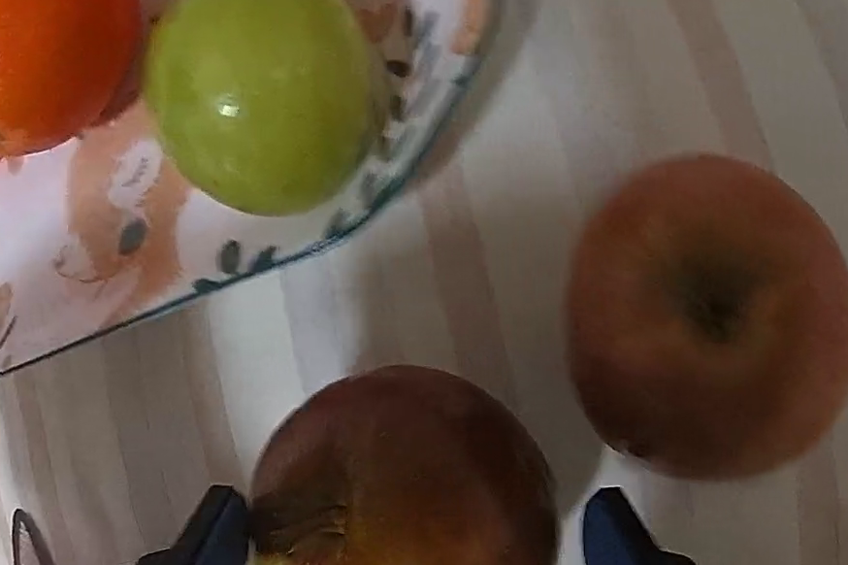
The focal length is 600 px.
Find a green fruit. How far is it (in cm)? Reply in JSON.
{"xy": [259, 60], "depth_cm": 11.1}
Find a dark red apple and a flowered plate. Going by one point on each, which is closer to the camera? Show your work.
Dark red apple: pixel (405, 520), depth ≈ 10.0 cm
Flowered plate: pixel (81, 240), depth ≈ 18.4 cm
Compare the depths: 10.0 < 18.4
Answer: dark red apple
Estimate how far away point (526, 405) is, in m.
0.15
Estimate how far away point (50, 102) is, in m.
0.14
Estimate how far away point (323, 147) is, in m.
0.12
